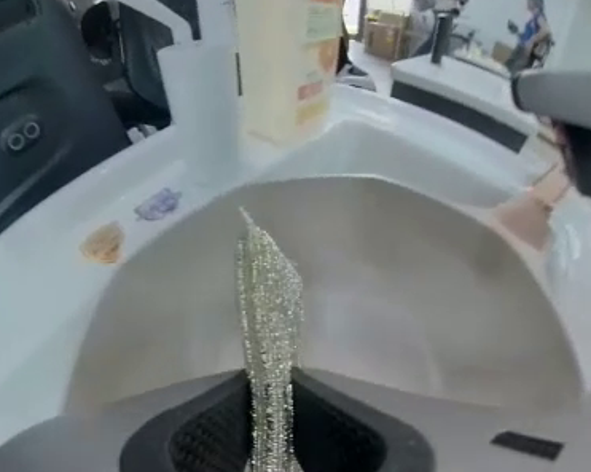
So how far away from us is the scrubber located at (268, 335) in this picture? No need to be exact. Say it as you would aloud. eighty-nine millimetres
the depth at pixel (405, 306)? No need to be exact. Say it as you would aloud. two hundred twenty millimetres
What's the depth to pixel (77, 182)? No need to be exact. Say it as you would aloud. one hundred sixty-eight millimetres
From the camera, how far is pixel (383, 241)? No need to be exact. Say it as you would aloud. two hundred twenty-four millimetres
How far apart are pixel (204, 131) and the scrubber located at (268, 335) in real space, point to point? No need to be exact. Say it as you would aloud. one hundred fifty-eight millimetres
So how far away from us is pixel (330, 262) in this picture? No need to be exact. Say it as you would aloud. two hundred thirty-six millimetres
Please report the distance between the lens and pixel (204, 131). No need to be exact. Say it as you would aloud. one hundred seventy-one millimetres
